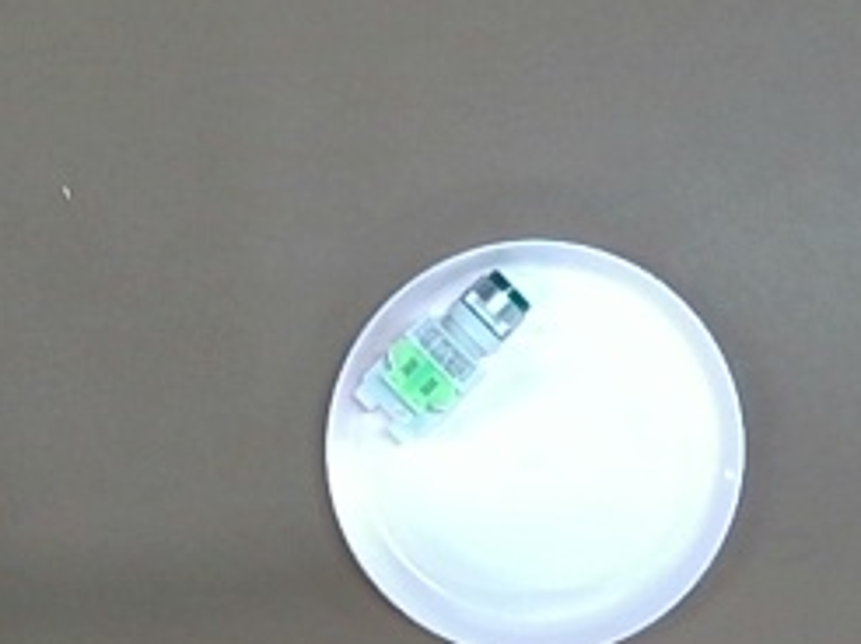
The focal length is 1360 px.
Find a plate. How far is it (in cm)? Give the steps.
Pixel: (558, 509)
Endpoints: (327, 449), (743, 449)
Size in pixels = 743 - 327 = 416 px
Actual size ≈ 18.5 cm
Distance from the camera = focal length × actual size / size in pixels = 1360 × 18.5 / 416 = 60.5 cm
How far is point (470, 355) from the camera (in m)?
0.58
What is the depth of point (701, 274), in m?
0.60
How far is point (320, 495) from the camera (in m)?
0.62
